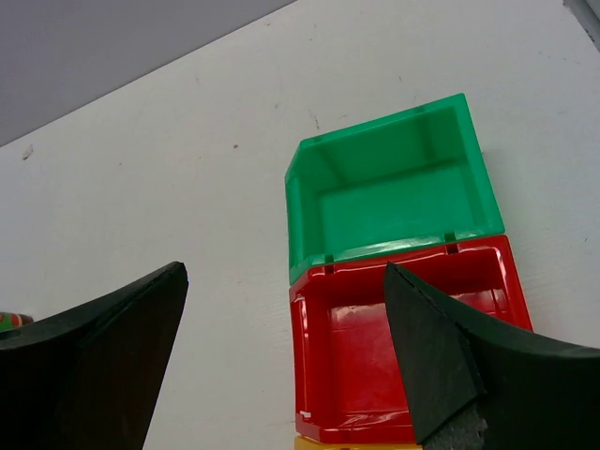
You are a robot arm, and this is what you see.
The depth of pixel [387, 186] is 37.1 cm.
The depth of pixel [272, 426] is 33.5 cm.
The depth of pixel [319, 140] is 32.7 cm.
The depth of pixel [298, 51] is 49.0 cm.
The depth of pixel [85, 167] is 58.9 cm.
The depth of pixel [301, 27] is 50.3 cm.
